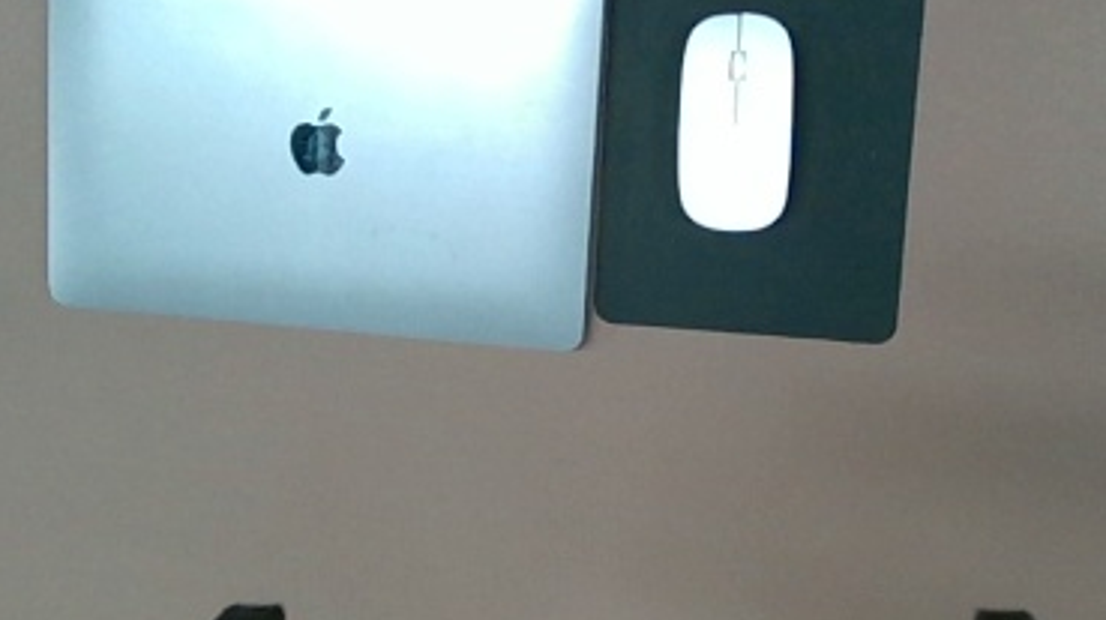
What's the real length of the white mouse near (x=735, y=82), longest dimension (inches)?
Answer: 4.5
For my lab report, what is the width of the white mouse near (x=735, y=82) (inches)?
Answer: 2.3
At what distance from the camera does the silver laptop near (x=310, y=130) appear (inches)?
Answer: 24.5
